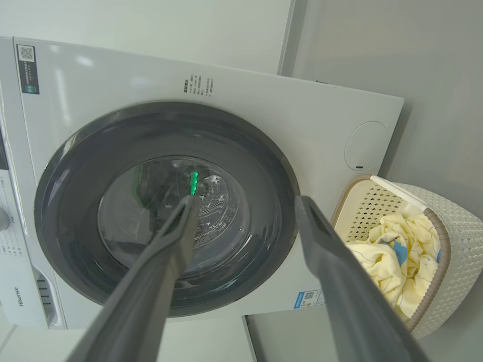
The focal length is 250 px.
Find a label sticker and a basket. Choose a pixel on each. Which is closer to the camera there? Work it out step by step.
Label sticker: at (26, 54), depth ≈ 32.1 cm
Basket: at (375, 197), depth ≈ 49.1 cm
Depths: 32.1 < 49.1
Answer: label sticker
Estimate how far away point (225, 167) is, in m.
0.446
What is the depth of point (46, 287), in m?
0.504
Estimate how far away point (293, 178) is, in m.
0.454
